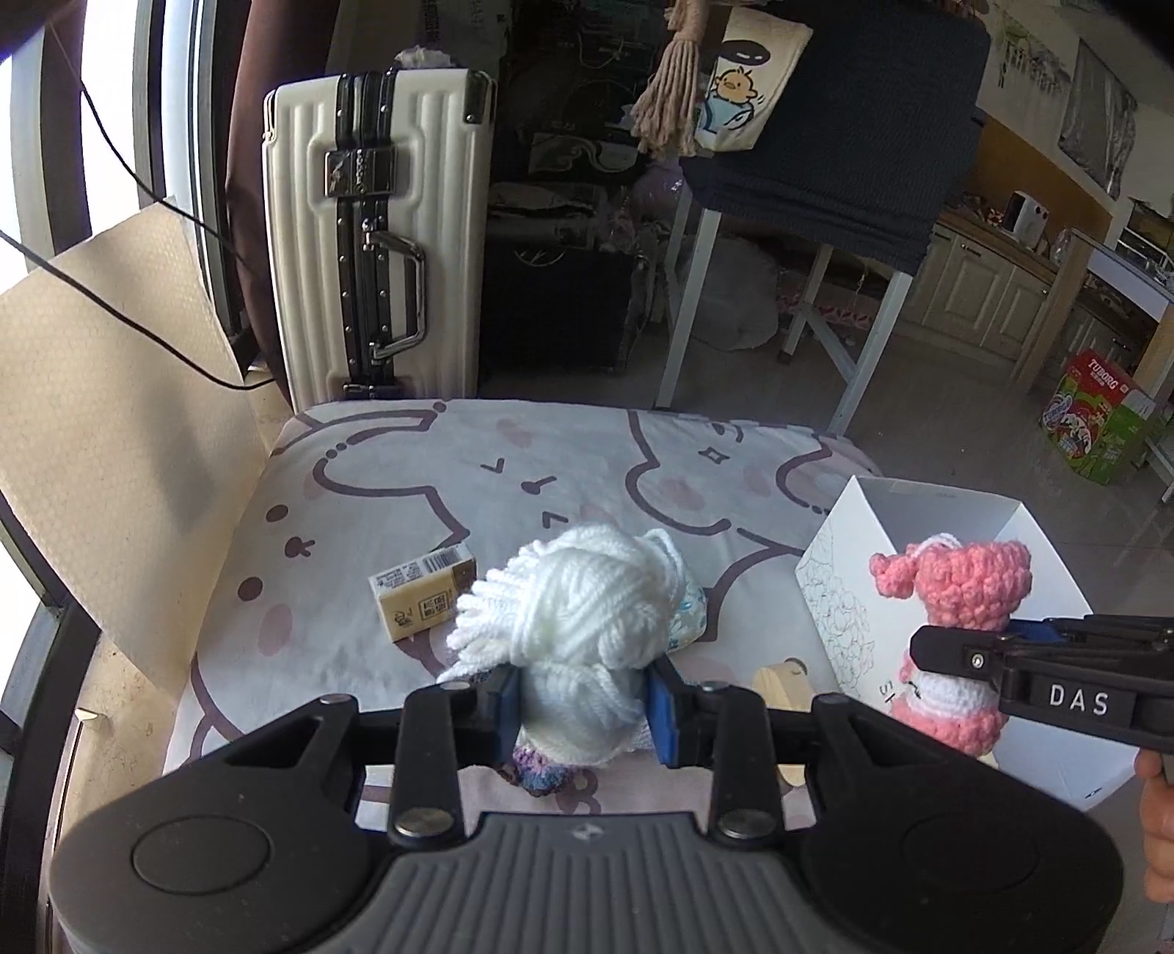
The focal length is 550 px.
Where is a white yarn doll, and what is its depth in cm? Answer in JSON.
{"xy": [580, 617], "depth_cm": 12.2}
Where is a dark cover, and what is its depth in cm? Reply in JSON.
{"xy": [830, 169], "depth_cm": 58.6}
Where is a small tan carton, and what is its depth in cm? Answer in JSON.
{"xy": [423, 591], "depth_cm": 36.2}
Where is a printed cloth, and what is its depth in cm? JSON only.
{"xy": [456, 485], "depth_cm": 50.2}
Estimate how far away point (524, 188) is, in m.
1.035
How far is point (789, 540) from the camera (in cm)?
51.8
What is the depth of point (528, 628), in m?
0.124
